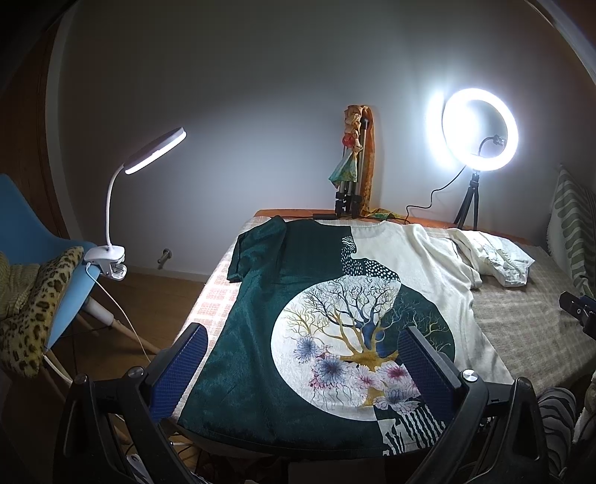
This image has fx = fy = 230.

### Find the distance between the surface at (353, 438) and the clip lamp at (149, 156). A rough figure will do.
41 centimetres.

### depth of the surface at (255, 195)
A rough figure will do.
73 centimetres.

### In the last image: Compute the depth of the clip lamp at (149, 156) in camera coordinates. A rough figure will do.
21 centimetres.

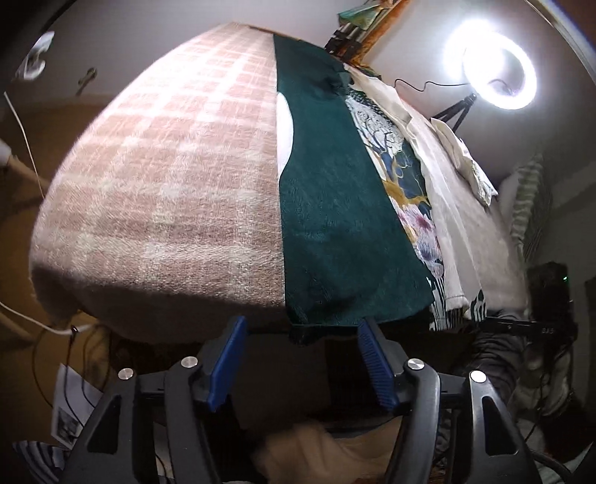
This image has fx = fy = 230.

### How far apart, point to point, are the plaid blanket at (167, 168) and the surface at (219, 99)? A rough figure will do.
10 centimetres.

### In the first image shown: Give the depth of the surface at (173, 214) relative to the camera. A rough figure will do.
80 centimetres.

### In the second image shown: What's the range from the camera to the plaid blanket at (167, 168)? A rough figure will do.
13 centimetres.

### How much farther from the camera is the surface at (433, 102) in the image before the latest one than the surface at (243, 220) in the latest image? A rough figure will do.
34 centimetres.

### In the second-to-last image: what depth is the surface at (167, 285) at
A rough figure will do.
93 centimetres.

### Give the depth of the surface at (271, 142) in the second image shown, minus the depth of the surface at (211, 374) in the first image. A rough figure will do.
-10 centimetres.

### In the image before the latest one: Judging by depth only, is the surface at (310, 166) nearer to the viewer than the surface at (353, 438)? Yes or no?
No.

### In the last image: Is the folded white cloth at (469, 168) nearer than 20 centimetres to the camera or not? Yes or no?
No.

